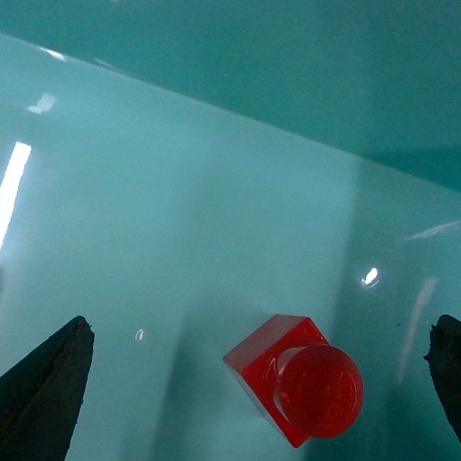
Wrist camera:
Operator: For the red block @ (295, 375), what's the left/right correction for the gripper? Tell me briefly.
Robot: I'd say 0.013m right.
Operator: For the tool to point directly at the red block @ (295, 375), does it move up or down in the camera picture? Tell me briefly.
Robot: Head down to aim at the red block @ (295, 375).
